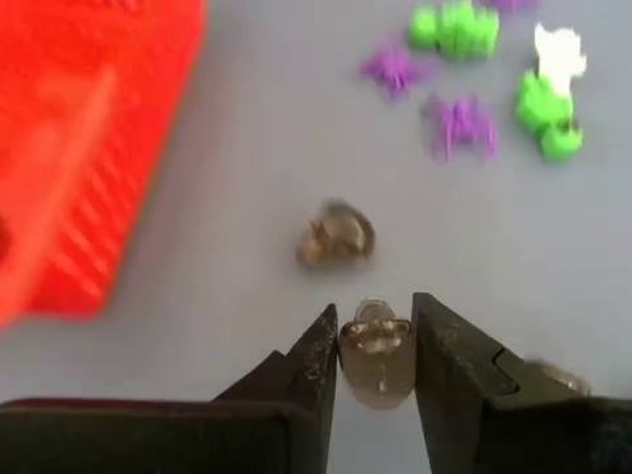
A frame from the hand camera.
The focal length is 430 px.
Operator: Distance between the similar trinket at (335,237) and the smoky-brown translucent trinket at (378,354) please
[cm]
Robot: Around 5.0 cm.
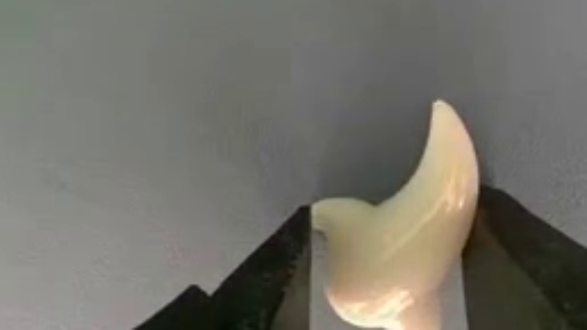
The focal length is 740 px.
Operator: Distance between the small white fang-shaped trinket at (403,251) and pixel (533,112) please
[cm]
Robot: Around 2.6 cm.
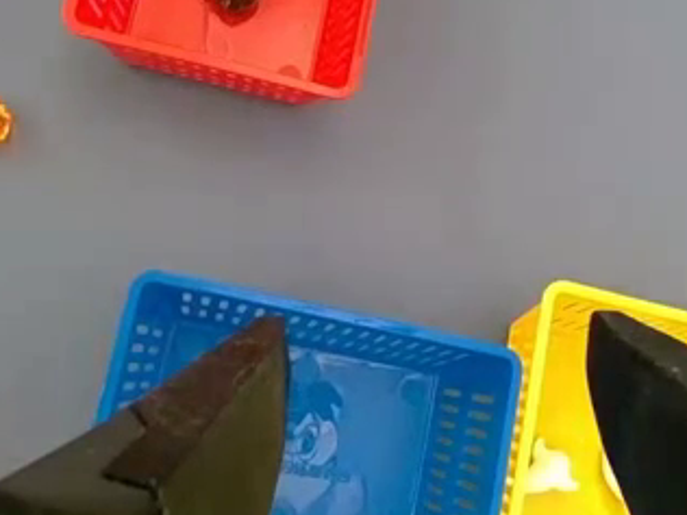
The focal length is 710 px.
Operator: Distance between the blue basket at (307,318) and pixel (448,214) please
[cm]
Robot: Around 10.5 cm.
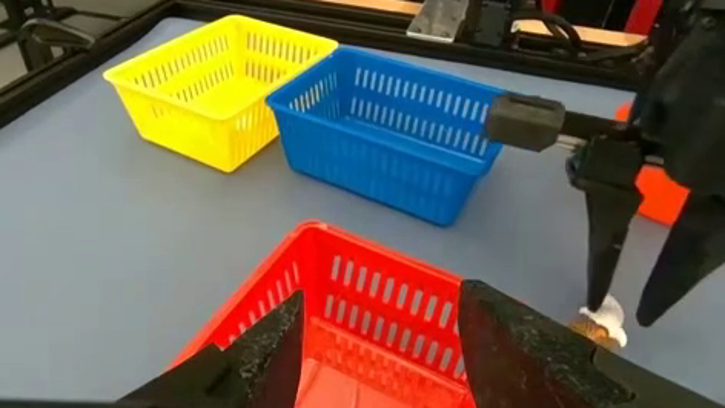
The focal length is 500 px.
Operator: Distance between pixel (268,281) and pixel (516,141) please
[cm]
Robot: Around 13.1 cm.
